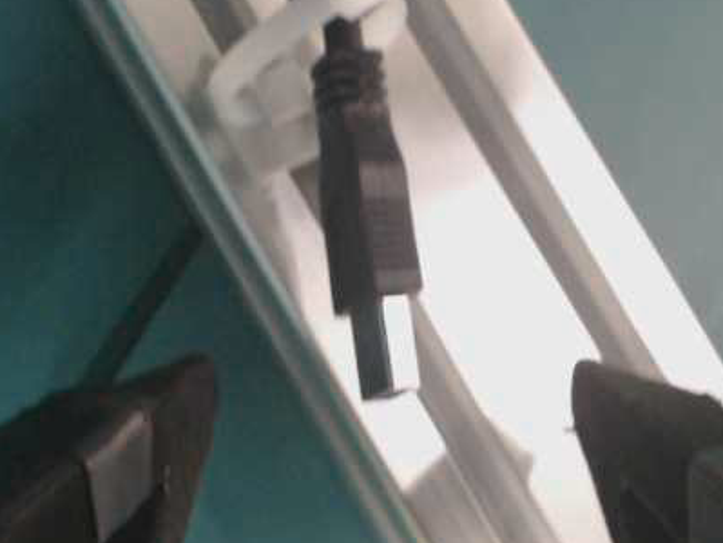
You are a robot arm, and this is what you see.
the surface at (x=462, y=200) depth (from camera) - 0.171 metres
camera-to-surface at (x=182, y=382) distance - 0.149 metres
camera distance difference the surface at (x=69, y=6) vs the surface at (x=321, y=285) - 0.033 metres
